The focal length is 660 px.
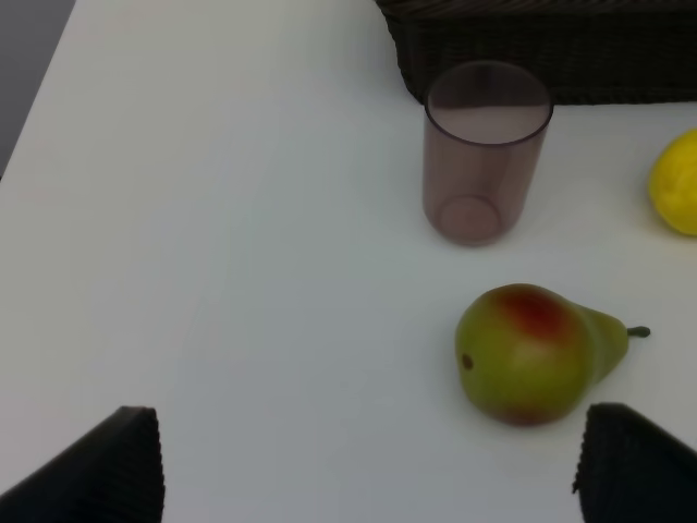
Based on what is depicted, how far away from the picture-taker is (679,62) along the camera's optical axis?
457 millimetres

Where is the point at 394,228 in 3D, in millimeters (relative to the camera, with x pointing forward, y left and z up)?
(441, -29, 19)

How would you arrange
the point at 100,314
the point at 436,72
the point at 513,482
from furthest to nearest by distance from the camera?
the point at 436,72, the point at 100,314, the point at 513,482

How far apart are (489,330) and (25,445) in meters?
0.25

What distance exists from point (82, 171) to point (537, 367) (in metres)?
0.33

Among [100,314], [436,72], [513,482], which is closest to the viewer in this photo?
[513,482]

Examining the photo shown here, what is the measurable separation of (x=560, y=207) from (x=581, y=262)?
0.146 feet

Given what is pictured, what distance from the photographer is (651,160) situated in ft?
1.55

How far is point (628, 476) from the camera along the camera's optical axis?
0.330 feet

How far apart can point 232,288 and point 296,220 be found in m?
0.07

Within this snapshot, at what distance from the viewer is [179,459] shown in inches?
13.98

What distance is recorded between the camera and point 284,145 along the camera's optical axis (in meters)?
0.48

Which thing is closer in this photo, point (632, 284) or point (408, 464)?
point (408, 464)

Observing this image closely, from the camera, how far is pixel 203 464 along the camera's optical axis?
0.35 metres

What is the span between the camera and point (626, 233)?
0.44m

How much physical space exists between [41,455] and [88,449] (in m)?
0.30

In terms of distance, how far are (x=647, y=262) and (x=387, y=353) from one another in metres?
0.18

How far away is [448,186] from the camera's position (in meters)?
0.38

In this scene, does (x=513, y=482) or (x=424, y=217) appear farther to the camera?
(x=424, y=217)

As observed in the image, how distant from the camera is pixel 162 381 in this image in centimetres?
38.0

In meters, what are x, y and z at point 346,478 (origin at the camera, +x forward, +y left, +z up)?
(0.350, 0.002, -0.116)

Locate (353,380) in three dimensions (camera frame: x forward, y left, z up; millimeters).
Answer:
(381, -2, -71)
